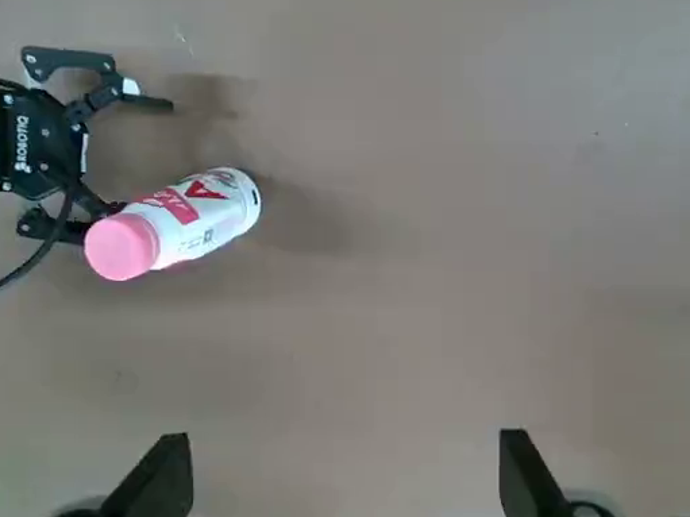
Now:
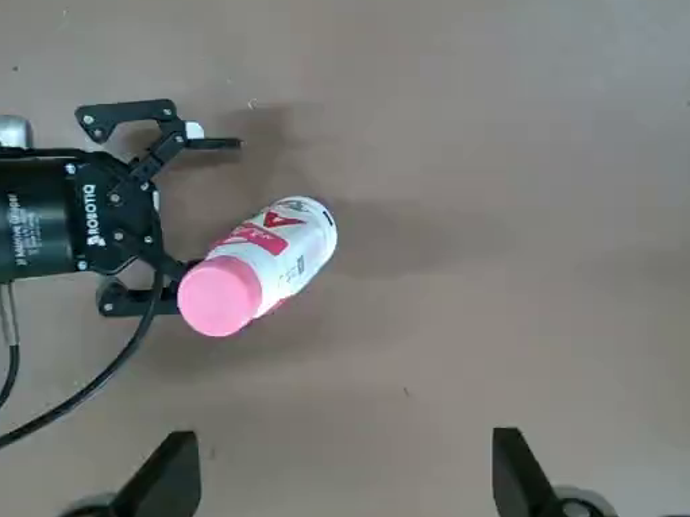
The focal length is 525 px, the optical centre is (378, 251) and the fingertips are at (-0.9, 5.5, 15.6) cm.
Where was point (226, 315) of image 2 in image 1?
[124, 264]
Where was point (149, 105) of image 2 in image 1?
[91, 57]
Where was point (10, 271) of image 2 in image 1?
out of view
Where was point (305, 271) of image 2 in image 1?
[212, 241]
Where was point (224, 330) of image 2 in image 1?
[120, 276]
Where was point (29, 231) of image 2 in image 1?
out of view
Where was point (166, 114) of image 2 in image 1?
[106, 67]
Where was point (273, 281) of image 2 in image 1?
[174, 246]
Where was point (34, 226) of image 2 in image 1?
out of view
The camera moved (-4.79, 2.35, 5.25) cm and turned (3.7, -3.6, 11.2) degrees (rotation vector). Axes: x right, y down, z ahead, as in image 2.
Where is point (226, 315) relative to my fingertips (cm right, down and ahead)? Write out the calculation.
Same point in image 1: (124, 264)
Lens distortion: small
With the camera's turn undone = (124, 264) rotated by (-3.7, 3.6, -11.2) degrees = (172, 342)
Shift in x = 172 - 226 = -54 px
Pixels from centre = 172 - 378 = -206 px
Depth = (focal length * move right - pixels from centre * move ahead) / shift = (525 * (-4.79) - (-206) * 5.25) / (-54) = (-2514.75 - (-1081.5)) / (-54) = -1433.25 / (-54) = 26.5 cm
Right of the camera = (x - centre x) * depth / focal length = (226 - 378) * 26.5 / 525 = -7.7 cm
Down from the camera = (y - centre y) * depth / focal length = (315 - 251) * 26.5 / 525 = 3.2 cm
From the fingertips = (right, down, depth) - fingertips = (-7.7, 3.2, 26.5) - (-0.9, 5.5, 15.6) = (-6.8, -2.3, 10.9) cm
Between the fingers? no
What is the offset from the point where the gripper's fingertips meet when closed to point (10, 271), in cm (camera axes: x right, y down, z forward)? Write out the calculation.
Same point in image 1: out of view, so can't triangulate
Depth ≈ 30.1 cm
Right of the camera ≈ -21.4 cm
Down from the camera ≈ 1.2 cm
From the fingertips = (right, down, depth) - fingertips = (-21.4, 1.2, 30.1) - (-0.9, 5.5, 15.6) = (-20.5, -4.3, 14.5) cm
Between the fingers? no
